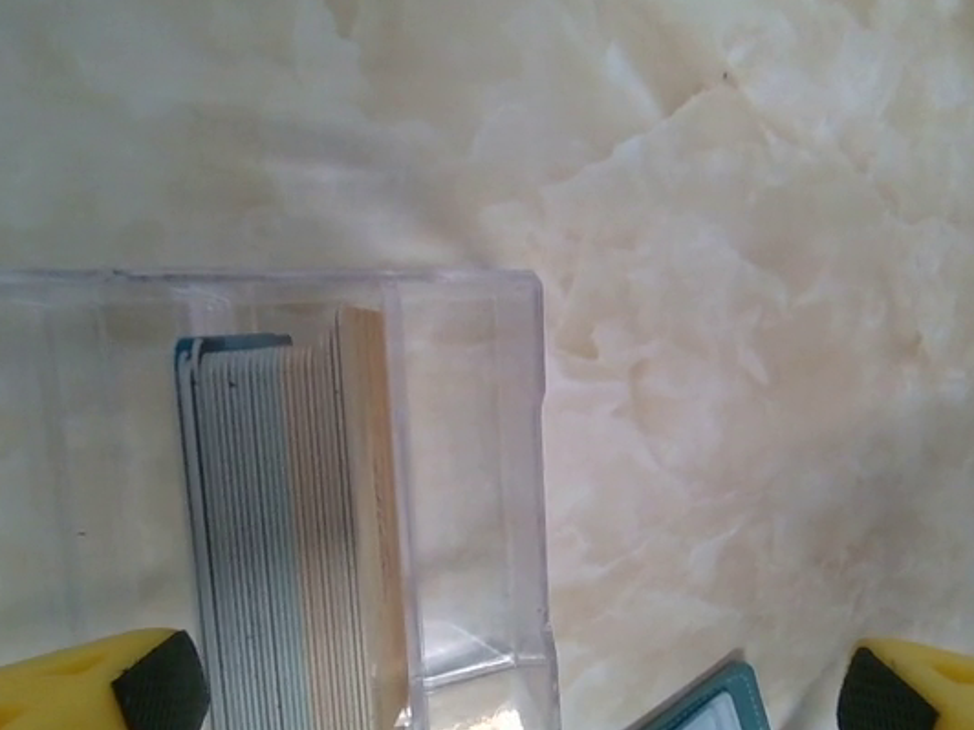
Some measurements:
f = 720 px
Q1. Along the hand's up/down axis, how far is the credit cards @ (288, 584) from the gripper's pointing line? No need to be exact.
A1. The credit cards @ (288, 584) are 6 mm up.

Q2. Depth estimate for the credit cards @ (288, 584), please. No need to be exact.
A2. Roughly 99 mm.

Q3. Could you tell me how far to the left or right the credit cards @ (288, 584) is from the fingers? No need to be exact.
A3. Roughly 32 mm left for the credit cards @ (288, 584).

